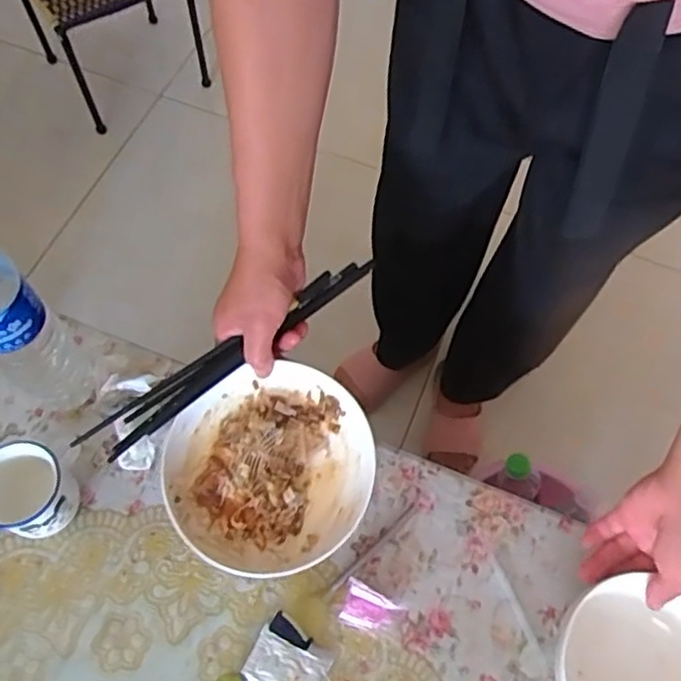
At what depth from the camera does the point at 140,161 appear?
1.510 m

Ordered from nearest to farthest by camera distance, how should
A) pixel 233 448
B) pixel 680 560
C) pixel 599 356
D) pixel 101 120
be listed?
pixel 680 560, pixel 233 448, pixel 599 356, pixel 101 120

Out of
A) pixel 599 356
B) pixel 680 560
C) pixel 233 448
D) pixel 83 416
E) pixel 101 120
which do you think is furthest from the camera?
pixel 101 120

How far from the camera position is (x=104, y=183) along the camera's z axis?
147.4 centimetres

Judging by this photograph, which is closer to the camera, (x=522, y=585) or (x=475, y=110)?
(x=522, y=585)

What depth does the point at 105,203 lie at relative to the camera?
56.88 inches

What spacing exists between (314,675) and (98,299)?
98.2cm

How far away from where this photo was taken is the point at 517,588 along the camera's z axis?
1.825 ft

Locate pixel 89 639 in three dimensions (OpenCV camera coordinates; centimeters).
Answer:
(-21.3, 25.4, 52.8)

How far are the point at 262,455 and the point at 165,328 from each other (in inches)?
36.70

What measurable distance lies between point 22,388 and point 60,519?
0.164 m

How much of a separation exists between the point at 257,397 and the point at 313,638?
0.208 metres

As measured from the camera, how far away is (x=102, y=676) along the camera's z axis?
51.5 cm

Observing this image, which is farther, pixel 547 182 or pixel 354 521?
pixel 547 182

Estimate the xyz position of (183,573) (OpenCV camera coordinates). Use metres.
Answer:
(-0.139, 0.207, 0.555)

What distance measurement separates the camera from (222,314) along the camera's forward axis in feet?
1.722

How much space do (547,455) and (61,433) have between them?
0.727m

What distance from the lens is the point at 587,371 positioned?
101.1 cm

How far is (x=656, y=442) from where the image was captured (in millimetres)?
935

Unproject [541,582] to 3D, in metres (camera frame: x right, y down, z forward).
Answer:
(0.180, 0.216, 0.561)

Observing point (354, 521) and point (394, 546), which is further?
point (394, 546)

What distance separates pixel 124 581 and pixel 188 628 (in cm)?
7.1

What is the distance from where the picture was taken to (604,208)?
0.562m
